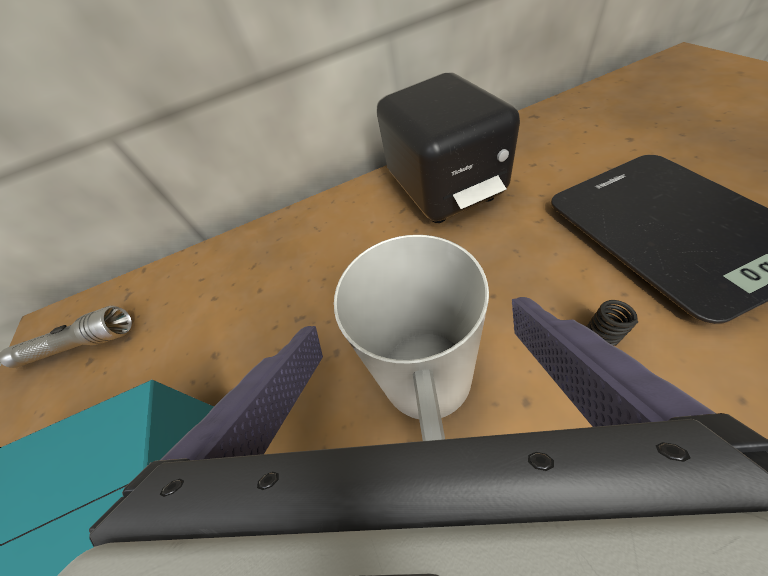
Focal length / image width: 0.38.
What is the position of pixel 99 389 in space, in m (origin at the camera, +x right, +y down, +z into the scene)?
(-0.355, 0.126, 0.385)

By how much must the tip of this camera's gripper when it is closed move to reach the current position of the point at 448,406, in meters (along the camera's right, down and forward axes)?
(0.037, 0.075, 0.061)

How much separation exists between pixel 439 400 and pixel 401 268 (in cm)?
10.9

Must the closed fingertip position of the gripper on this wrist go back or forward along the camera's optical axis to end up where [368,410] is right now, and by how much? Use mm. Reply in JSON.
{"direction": "forward", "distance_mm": 103}

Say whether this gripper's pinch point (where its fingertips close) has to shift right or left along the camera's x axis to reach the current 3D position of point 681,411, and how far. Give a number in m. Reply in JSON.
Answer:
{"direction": "right", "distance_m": 0.060}

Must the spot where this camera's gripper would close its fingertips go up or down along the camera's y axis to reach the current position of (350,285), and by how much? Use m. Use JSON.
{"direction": "up", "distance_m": 0.029}

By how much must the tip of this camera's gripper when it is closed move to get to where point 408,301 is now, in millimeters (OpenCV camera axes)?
(4, -15, 87)

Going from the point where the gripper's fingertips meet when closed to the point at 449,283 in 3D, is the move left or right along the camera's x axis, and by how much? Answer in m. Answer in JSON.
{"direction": "right", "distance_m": 0.035}

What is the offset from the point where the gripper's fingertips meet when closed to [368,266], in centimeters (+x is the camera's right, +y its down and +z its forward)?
(-3.1, -4.4, 3.2)

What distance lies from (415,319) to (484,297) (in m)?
0.133

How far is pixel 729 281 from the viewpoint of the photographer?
0.298m

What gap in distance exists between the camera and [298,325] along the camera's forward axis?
38.5cm

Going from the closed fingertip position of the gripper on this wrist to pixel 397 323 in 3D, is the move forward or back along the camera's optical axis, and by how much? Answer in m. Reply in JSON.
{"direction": "forward", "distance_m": 0.109}

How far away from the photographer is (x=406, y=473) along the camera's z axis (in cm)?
6.5

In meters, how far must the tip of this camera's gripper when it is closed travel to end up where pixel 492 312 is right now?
0.174

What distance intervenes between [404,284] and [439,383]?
9.5 centimetres

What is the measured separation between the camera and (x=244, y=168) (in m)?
0.497

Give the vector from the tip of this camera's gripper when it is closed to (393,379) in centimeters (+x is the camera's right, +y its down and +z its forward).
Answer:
(-1.3, 3.2, -0.3)

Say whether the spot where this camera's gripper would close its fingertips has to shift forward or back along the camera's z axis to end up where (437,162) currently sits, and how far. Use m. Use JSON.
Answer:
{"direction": "forward", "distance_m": 0.141}

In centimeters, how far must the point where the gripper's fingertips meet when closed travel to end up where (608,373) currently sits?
11.6
